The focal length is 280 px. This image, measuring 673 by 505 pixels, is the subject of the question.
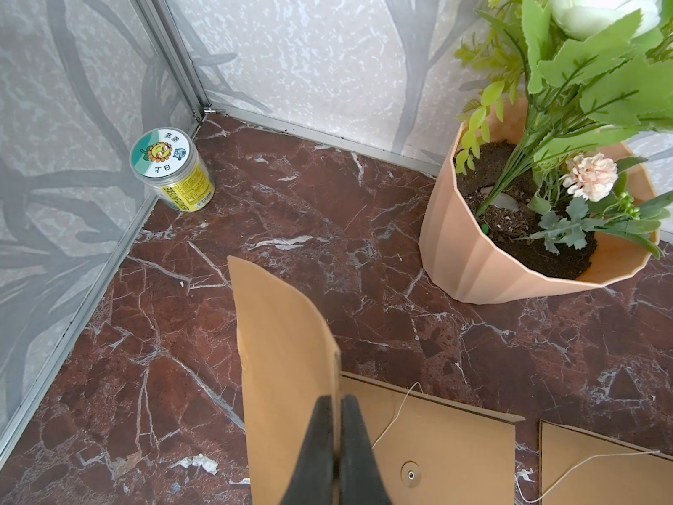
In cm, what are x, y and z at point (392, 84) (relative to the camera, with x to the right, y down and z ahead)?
(8.3, -23.3, 41.8)

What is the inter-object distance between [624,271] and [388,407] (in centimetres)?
27.6

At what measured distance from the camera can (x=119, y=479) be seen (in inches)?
12.88

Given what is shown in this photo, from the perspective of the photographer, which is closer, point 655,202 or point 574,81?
point 574,81

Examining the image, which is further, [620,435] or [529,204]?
[620,435]

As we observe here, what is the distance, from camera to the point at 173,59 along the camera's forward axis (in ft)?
1.50

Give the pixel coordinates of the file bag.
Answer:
(284, 349)

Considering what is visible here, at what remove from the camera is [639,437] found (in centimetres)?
36.3

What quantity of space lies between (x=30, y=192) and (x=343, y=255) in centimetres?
39.6

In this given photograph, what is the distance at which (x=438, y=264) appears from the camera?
14.21 inches

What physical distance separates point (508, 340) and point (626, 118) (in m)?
0.29

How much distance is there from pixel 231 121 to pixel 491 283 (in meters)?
0.49

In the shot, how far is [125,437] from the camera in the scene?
13.43 inches

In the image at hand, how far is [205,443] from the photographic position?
34.1 cm

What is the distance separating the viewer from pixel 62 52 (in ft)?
1.09

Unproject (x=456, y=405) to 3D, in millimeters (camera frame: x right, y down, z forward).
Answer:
(153, 183, 363)

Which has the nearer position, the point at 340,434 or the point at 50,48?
the point at 340,434

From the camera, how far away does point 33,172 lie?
337 millimetres
